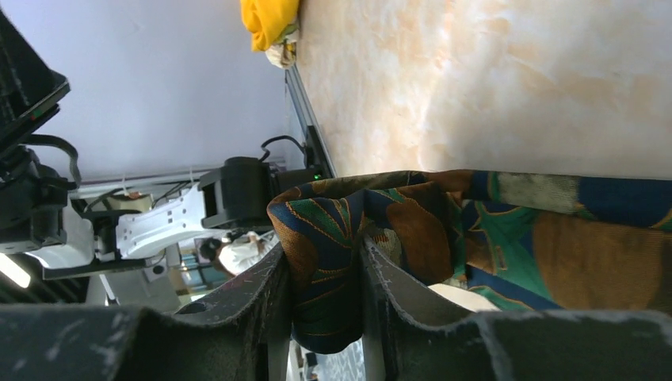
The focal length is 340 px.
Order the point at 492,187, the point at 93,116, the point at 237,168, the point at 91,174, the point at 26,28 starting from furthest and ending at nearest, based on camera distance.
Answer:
the point at 91,174
the point at 93,116
the point at 26,28
the point at 237,168
the point at 492,187

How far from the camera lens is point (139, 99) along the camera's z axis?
2.014 feet

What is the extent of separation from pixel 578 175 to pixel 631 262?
34 millimetres

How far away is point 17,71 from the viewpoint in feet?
0.536

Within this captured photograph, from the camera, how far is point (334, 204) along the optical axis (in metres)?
0.123

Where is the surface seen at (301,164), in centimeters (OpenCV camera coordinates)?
(-6.3, -5.1, 62.1)

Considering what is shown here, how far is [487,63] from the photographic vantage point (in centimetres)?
14.9

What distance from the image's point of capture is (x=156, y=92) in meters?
0.613

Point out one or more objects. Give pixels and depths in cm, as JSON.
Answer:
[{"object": "fabric", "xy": [333, 238], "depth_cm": 11.9}]

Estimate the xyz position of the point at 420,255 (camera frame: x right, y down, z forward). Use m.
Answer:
(0.036, 0.027, 0.148)

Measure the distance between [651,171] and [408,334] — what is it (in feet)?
0.304

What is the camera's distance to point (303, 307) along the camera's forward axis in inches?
4.62

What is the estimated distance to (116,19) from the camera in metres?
0.509

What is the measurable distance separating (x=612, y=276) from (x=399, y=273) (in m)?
0.061

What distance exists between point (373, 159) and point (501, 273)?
17.5 centimetres

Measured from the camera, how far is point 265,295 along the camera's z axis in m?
0.083

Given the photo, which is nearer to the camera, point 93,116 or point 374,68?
point 374,68

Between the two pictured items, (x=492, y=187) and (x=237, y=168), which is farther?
(x=237, y=168)
